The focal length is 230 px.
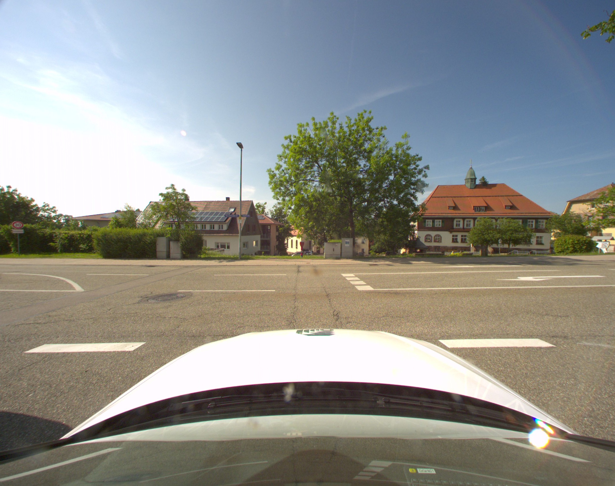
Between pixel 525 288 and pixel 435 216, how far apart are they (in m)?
54.1

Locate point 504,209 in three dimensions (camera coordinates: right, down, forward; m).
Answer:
(44.53, -7.36, 53.18)

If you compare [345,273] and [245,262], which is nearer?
[345,273]

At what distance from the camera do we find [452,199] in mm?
57491

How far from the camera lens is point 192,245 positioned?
52.9 feet

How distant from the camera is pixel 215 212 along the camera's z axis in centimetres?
4227

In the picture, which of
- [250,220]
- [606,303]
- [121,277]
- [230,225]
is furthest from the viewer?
[250,220]

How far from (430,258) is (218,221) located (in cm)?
3422

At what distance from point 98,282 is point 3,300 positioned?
7.86 meters

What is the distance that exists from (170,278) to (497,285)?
11946 millimetres

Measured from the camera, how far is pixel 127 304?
18.3ft

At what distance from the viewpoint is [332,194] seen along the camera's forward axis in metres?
16.7

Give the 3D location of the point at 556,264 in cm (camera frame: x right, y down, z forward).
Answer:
(1413, 129, 1329)

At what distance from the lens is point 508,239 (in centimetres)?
4558

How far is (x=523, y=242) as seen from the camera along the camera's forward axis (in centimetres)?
4470

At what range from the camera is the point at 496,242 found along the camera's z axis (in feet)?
149

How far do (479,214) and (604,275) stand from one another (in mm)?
51827

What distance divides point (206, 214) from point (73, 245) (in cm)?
1991

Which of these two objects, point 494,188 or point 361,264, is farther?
point 494,188

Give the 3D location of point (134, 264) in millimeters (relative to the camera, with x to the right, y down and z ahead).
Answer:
(-10842, 1385, 14080)

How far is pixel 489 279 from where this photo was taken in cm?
856

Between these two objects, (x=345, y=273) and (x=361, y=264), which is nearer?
(x=345, y=273)

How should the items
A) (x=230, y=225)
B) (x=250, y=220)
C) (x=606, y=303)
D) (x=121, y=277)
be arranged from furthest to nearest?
1. (x=250, y=220)
2. (x=230, y=225)
3. (x=121, y=277)
4. (x=606, y=303)
